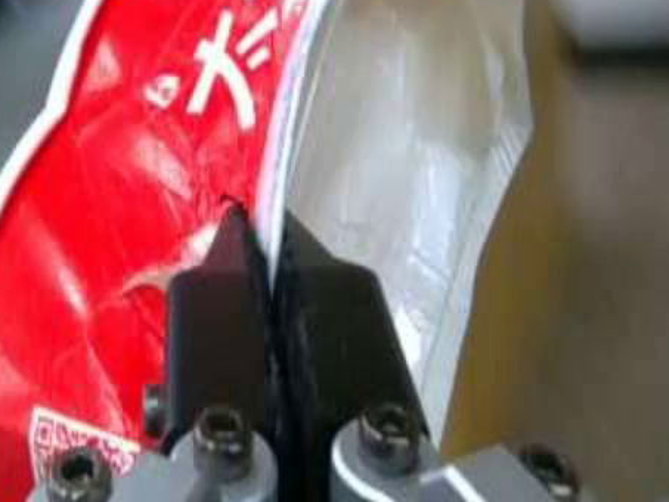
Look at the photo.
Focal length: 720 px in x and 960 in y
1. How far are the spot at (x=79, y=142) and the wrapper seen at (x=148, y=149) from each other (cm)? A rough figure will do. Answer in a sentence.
A string stretched from the spot at (x=79, y=142) to the wrapper seen at (x=148, y=149) would measure 2 centimeters.
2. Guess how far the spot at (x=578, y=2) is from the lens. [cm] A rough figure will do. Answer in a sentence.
Looking through the camera, the spot at (x=578, y=2) is about 94 centimeters away.
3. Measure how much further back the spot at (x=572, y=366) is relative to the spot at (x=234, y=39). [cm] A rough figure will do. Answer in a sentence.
The extra depth of the spot at (x=572, y=366) over the spot at (x=234, y=39) is 48 centimeters.
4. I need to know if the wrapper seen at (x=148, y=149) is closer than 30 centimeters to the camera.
Yep
